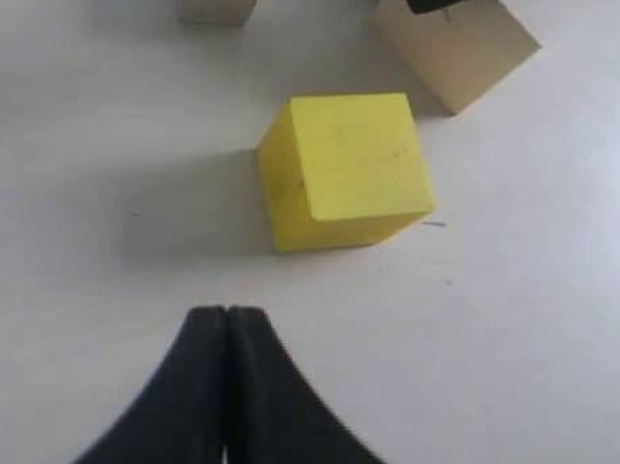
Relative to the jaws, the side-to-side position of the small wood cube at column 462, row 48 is 126 mm to the right.
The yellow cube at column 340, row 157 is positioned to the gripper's right.
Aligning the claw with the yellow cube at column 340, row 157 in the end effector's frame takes 49 mm to the right and 22 mm down.
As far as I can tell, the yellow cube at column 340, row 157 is 295 mm from the camera.
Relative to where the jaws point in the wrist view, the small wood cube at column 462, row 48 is 13 mm up.
